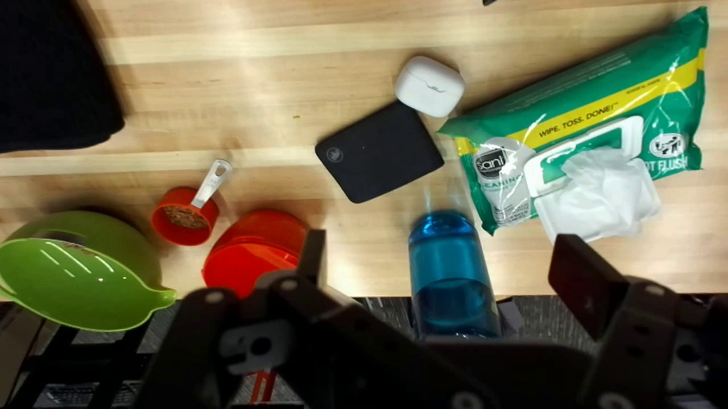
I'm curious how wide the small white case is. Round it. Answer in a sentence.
To grasp the small white case, the gripper must open about 0.06 m.

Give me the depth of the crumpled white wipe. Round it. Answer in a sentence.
The depth of the crumpled white wipe is 0.40 m.

